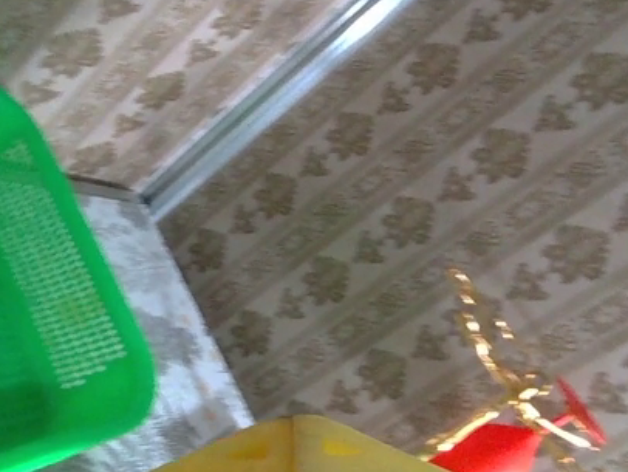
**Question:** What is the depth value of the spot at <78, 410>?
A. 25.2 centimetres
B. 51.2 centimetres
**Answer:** B.

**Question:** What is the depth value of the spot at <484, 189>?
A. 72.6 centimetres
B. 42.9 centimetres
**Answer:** A.

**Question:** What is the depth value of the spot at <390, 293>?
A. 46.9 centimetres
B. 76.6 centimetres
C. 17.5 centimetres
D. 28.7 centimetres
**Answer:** B.

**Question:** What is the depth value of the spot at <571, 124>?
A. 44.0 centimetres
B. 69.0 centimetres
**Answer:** B.

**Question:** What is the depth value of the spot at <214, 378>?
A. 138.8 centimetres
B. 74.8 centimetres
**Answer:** B.

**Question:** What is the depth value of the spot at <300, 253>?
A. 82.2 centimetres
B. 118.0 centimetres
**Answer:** A.

